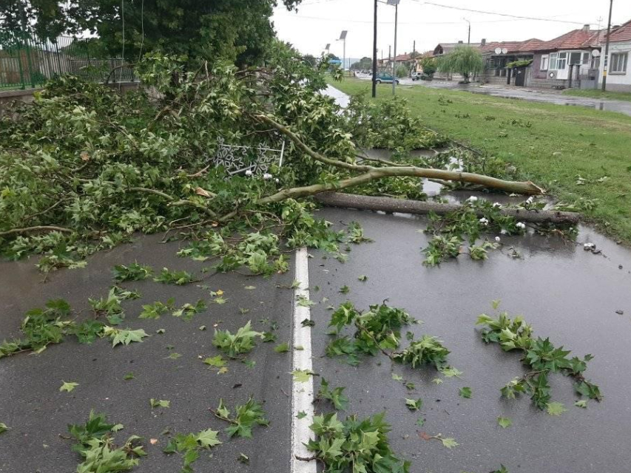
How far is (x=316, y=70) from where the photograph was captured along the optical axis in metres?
9.63

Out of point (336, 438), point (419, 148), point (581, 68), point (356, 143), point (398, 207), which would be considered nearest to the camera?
point (336, 438)

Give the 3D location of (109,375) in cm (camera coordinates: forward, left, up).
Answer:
(367, 144, -98)

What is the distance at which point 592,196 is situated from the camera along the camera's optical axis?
8622mm

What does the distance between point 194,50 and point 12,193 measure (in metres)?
9.48

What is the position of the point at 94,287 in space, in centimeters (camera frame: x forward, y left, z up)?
(516, 218, -50)

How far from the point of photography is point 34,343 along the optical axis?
4058mm

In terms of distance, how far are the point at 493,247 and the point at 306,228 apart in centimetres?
233

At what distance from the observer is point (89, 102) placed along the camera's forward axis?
32.9 feet

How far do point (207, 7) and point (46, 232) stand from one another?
10.7 meters

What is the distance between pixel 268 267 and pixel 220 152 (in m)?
3.53

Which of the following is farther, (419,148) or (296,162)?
(419,148)

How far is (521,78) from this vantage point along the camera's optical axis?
6328 centimetres

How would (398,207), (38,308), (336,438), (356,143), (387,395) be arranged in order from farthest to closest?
(356,143), (398,207), (38,308), (387,395), (336,438)

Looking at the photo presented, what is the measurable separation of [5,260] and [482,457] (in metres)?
5.47

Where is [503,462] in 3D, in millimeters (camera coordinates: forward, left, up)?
(2936, -1041, -1252)

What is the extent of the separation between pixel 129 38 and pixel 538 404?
1407 cm

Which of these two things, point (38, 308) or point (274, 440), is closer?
point (274, 440)

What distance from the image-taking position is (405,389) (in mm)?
3580

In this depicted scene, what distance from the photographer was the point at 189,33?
49.4 feet

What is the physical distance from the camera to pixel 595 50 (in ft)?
156

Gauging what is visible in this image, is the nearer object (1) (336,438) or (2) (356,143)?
(1) (336,438)

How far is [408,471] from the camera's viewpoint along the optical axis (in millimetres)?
2836
